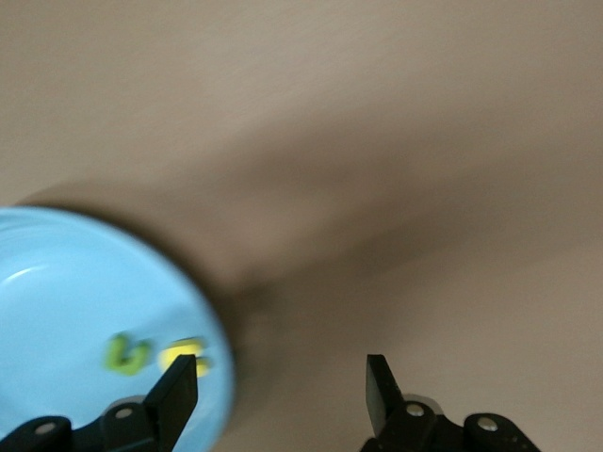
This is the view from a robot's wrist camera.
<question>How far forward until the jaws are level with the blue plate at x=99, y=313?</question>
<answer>53 millimeters more.</answer>
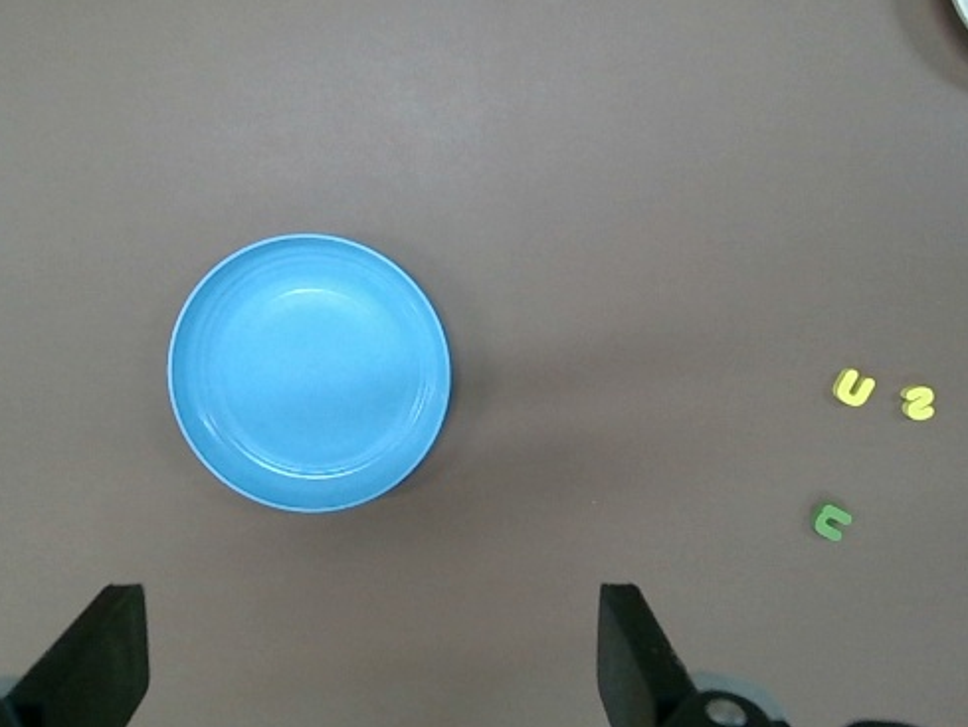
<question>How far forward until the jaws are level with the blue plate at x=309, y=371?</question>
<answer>390 millimeters more.</answer>
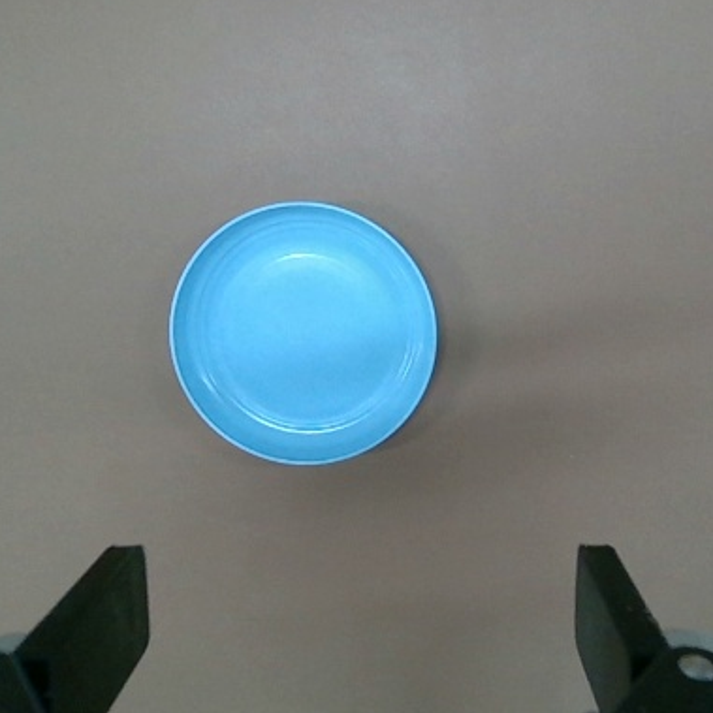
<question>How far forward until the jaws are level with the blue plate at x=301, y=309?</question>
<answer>393 millimeters more.</answer>
